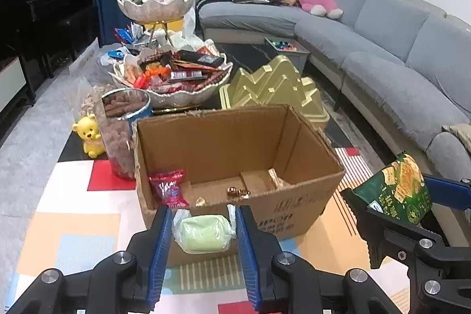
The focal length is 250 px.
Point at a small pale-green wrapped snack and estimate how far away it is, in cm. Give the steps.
Position in the image: (204, 232)
Edges: (203, 214), (205, 253)
Span in pixels = sqrt((205 - 203)^2 + (253 - 214)^2) = 39 px
Actual span: about 1.9 cm
Distance = focal length * actual span / span in pixels = 250 * 1.9 / 39 = 12.2 cm
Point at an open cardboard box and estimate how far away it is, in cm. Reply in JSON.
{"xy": [290, 150], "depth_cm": 37.7}
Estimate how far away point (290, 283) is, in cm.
6.6
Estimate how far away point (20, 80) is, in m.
1.252
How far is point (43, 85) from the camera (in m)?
1.686
